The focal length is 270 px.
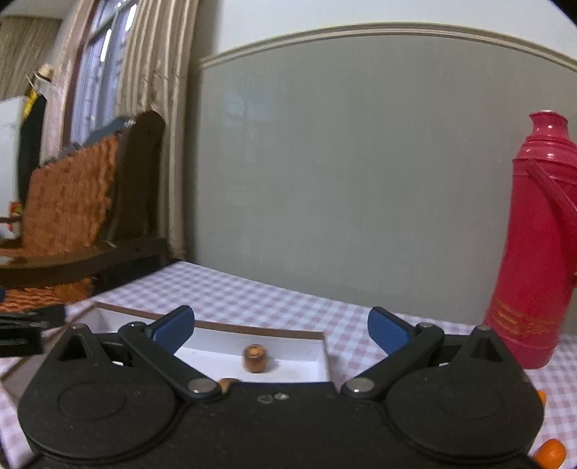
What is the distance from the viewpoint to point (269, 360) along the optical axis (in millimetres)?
314

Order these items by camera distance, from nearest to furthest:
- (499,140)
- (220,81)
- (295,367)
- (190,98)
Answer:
(295,367)
(499,140)
(220,81)
(190,98)

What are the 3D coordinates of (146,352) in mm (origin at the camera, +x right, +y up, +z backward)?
(-40, -32, -67)

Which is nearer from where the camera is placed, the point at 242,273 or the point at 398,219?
the point at 398,219

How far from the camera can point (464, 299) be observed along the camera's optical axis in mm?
413

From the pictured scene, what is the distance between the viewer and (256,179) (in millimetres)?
583

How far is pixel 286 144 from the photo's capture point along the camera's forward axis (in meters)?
0.535

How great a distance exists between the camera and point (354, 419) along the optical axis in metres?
0.046

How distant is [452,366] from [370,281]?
18.23 inches

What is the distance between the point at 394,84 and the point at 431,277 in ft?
1.201

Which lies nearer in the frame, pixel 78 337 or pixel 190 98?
pixel 78 337

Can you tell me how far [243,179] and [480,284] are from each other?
545mm

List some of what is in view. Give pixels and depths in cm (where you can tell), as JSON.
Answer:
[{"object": "small brown barrel-shaped fruit", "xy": [255, 358], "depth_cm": 28.5}, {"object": "pink-and-white checked tablecloth", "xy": [252, 299], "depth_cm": 48.8}, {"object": "tall red plastic thermos", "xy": [537, 245]}]

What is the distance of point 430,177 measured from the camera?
1.352 feet

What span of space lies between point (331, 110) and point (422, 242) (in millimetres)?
305

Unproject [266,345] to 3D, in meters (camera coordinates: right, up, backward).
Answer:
(-0.019, -0.125, -0.314)

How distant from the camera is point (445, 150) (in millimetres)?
389

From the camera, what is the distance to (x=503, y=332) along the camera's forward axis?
0.910 feet
